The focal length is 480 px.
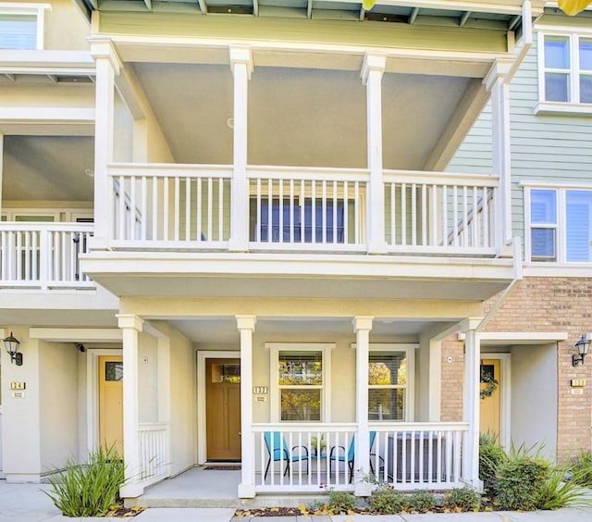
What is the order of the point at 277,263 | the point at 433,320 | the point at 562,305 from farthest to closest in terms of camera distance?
the point at 562,305
the point at 433,320
the point at 277,263

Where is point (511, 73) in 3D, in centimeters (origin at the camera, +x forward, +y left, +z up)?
(558, -250, 218)

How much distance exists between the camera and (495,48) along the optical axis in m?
5.71

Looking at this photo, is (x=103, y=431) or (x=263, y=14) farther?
(x=103, y=431)

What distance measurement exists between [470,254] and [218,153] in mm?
4403

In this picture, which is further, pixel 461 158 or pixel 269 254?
pixel 461 158

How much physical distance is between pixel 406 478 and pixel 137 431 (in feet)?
11.3

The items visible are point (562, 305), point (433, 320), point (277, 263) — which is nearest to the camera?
point (277, 263)

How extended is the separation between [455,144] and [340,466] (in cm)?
541

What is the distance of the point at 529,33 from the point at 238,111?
322 centimetres

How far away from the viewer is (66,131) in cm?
724

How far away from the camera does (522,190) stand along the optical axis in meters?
8.69

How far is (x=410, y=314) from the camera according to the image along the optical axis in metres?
6.08

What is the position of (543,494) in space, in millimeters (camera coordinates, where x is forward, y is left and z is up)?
(5746, -2958, -2792)

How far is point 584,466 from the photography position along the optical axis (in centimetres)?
774

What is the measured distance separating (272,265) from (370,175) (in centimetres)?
153

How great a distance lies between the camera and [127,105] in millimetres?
6305

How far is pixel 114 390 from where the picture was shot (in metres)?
8.87

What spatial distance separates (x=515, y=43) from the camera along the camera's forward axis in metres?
5.80

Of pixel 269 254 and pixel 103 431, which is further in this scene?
pixel 103 431

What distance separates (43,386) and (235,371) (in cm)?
318

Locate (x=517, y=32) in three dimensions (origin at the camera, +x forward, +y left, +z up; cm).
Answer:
(574, -265, 272)

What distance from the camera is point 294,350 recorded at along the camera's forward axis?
8391mm
